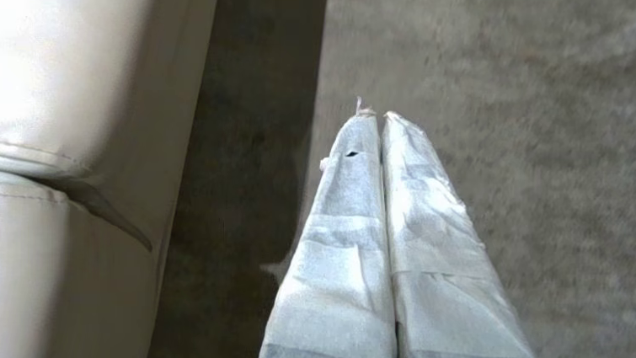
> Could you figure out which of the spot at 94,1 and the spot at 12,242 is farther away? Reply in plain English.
Farther: the spot at 94,1
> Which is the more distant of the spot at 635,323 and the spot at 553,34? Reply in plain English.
The spot at 553,34 is farther.
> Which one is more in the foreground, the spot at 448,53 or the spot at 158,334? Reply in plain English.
It's the spot at 158,334.
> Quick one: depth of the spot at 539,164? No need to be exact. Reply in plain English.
The depth is 0.75 m.
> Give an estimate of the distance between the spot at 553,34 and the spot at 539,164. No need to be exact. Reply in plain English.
Just about 0.21 m.
